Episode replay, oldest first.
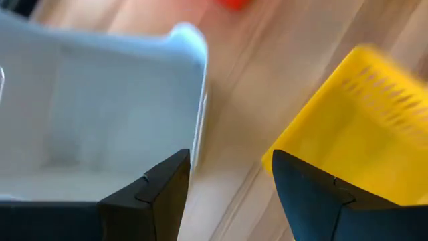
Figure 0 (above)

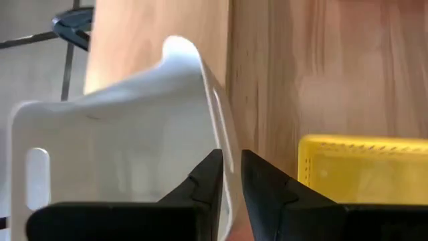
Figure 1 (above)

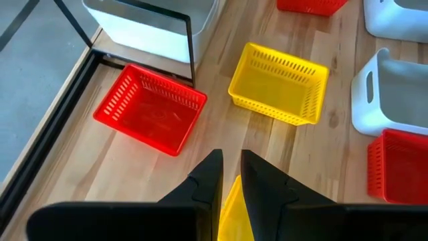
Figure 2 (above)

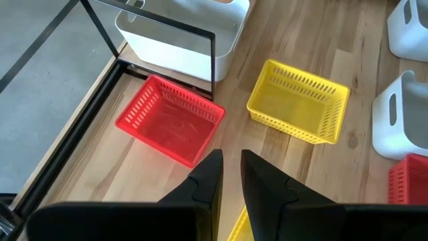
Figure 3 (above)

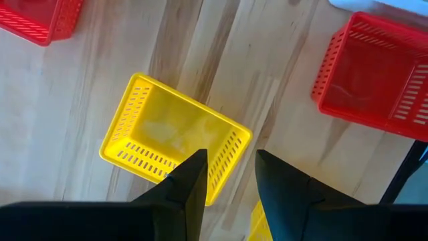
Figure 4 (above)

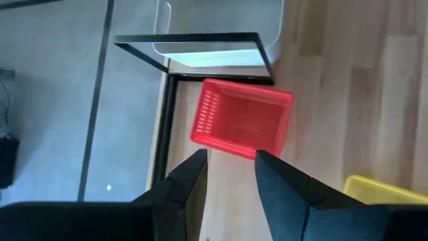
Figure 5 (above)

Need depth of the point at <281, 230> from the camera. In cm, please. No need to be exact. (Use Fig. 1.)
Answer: 6
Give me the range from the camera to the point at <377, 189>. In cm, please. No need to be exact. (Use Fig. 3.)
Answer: 37
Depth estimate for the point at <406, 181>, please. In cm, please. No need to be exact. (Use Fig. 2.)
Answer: 37
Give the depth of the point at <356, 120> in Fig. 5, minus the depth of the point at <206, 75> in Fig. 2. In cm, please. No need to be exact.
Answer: -10
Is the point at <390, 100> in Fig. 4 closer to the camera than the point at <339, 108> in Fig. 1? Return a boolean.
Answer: False
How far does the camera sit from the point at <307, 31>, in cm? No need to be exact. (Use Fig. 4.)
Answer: 28
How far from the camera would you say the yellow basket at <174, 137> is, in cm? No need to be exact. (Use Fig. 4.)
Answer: 31
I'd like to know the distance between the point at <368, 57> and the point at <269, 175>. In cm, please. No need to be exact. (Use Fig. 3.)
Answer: 52
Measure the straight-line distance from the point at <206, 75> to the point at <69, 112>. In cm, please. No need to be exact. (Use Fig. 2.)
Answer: 26
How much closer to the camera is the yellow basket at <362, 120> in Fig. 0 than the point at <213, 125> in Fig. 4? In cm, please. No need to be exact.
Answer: 11
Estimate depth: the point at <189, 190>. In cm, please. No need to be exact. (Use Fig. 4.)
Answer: 6
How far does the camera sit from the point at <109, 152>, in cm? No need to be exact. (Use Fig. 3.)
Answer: 39
